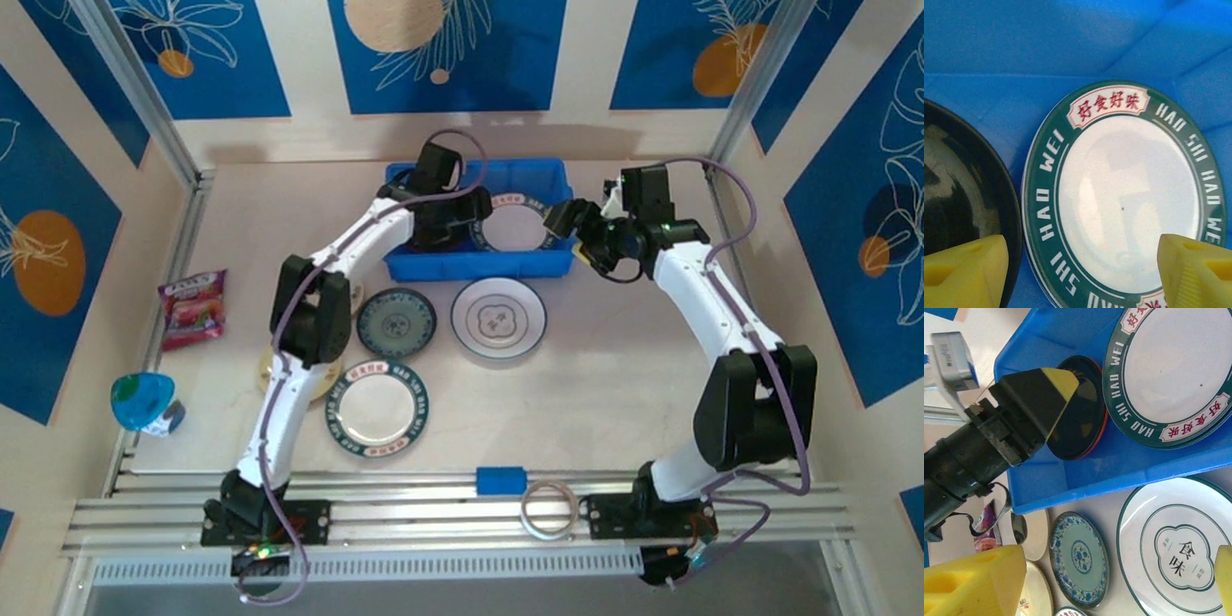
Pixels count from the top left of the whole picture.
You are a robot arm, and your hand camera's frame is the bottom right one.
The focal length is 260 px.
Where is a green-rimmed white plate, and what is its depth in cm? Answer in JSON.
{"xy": [1181, 370], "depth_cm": 27.1}
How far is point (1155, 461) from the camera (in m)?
0.305
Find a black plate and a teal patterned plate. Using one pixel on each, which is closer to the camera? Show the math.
Black plate: at (1080, 407), depth ≈ 36.9 cm
Teal patterned plate: at (1078, 558), depth ≈ 41.9 cm
Comparison: 36.9 < 41.9
Closer to the camera: black plate
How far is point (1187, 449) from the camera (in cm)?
27.7
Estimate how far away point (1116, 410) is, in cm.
31.4
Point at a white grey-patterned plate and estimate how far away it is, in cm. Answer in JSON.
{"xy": [1191, 551], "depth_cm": 27.8}
